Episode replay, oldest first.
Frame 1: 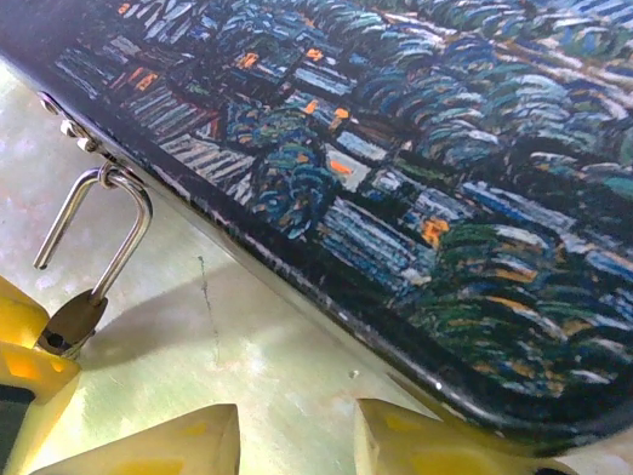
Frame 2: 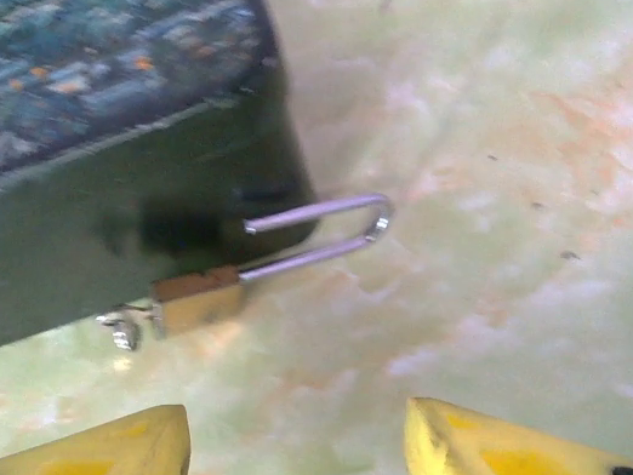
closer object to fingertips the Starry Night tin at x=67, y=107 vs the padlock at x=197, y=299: The padlock
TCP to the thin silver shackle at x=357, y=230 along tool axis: 83 millimeters
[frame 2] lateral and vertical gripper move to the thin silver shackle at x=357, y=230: Right: 23 millimeters, up: 5 millimeters
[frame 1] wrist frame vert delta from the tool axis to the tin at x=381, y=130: Up: 57 millimeters
